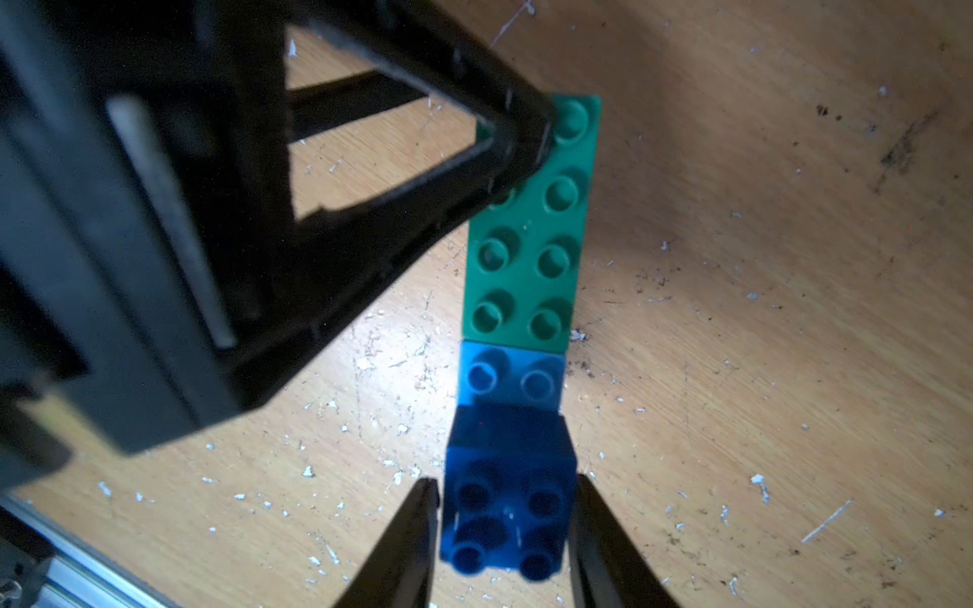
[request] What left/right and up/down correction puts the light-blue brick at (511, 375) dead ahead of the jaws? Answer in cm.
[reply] right by 0.5 / up by 2.7
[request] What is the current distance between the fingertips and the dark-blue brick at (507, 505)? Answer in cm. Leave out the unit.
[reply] 1.2
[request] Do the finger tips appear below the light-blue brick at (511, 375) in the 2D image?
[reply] yes
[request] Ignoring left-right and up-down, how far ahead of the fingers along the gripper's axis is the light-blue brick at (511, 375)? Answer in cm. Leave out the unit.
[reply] 1.6
